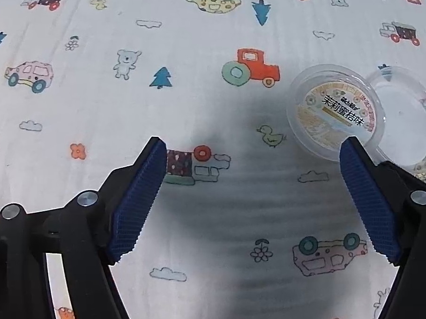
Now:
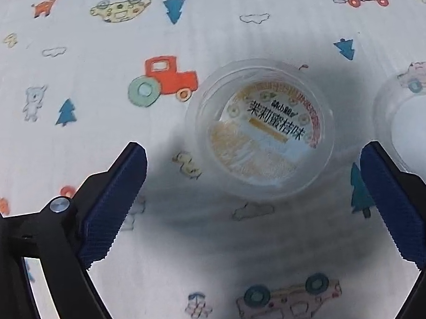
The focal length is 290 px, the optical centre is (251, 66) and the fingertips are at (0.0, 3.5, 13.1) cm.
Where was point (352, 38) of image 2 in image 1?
[391, 65]
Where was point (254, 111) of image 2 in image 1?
[327, 102]
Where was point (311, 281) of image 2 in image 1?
[348, 238]
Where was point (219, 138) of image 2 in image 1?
[302, 117]
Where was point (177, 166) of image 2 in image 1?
[260, 135]
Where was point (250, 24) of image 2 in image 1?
[321, 39]
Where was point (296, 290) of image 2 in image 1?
[336, 244]
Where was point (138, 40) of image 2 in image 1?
[232, 31]
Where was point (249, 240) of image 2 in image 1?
[308, 199]
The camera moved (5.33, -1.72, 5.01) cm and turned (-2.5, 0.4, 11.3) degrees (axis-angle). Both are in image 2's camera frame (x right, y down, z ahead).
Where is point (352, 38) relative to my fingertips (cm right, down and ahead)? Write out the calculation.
In image 1: (391, 65)
Lens distortion: too large to triangulate
Estimated depth ~ 20.2 cm
Right of the camera ~ 7.4 cm
Down from the camera ~ -2.1 cm
From the fingertips = (right, down, depth) - fingertips = (7.4, -2.1, 20.2) - (0.0, 3.5, 13.1) = (7.4, -5.6, 7.1) cm
Between the fingers? no
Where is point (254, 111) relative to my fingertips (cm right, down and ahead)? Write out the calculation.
In image 1: (327, 102)
Lens distortion: small
With the camera's turn undone = (327, 102) rotated by (2.5, -0.4, -11.3) degrees = (329, 74)
Parallax in x = 329 - 254 = 75 px
Pixels from centre = 329 - 251 = 78 px
Depth = (focal length * move right - pixels from centre * move ahead) / parallax = (290 * 5.33 - 78 * 5.01) / 75 = (1545.7 - 390.78) / 75 = 1154.92 / 75 = 15.4 cm
Right of the camera = (x - centre x) * depth / focal length = (254 - 251) * 15.4 / 290 = 0.2 cm
Down from the camera = (y - centre y) * depth / focal length = (111 - 66) * 15.4 / 290 = 2.4 cm
From the fingertips = (right, down, depth) - fingertips = (0.2, 2.4, 15.4) - (0.0, 3.5, 13.1) = (0.2, -1.1, 2.3) cm
Between the fingers? no
